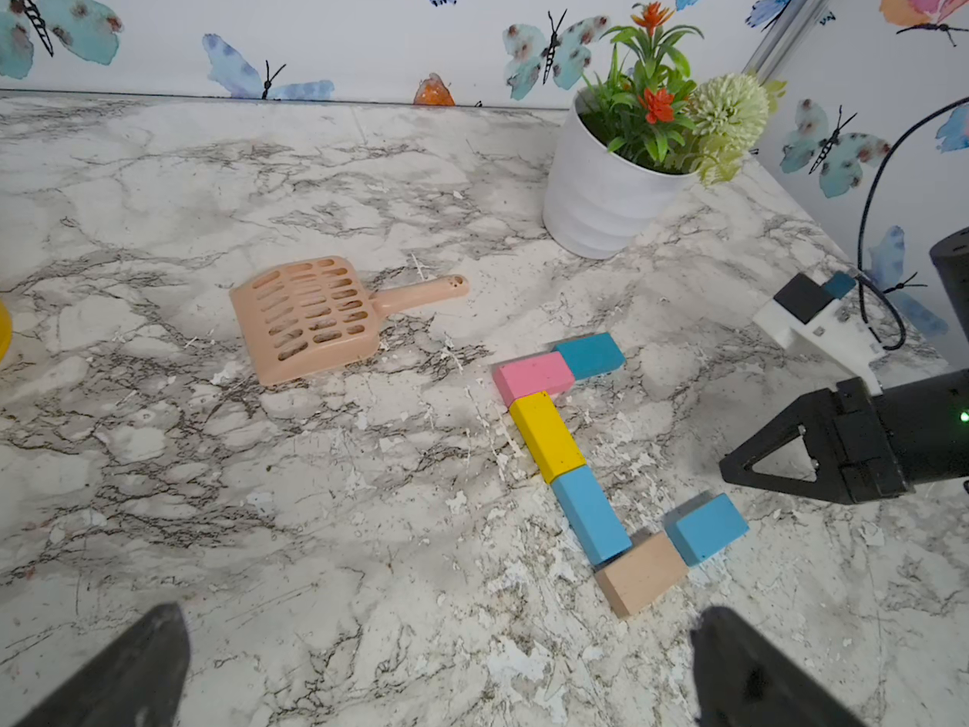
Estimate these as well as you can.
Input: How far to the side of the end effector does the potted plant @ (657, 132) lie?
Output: Right 0.182 meters
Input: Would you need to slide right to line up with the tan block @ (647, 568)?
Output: Yep
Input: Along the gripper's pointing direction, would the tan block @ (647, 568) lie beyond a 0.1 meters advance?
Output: Yep
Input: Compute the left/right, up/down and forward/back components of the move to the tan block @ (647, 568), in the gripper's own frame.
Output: Right 0.138 meters, down 0.195 meters and forward 0.175 meters
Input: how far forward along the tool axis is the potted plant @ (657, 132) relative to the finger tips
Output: 0.387 meters
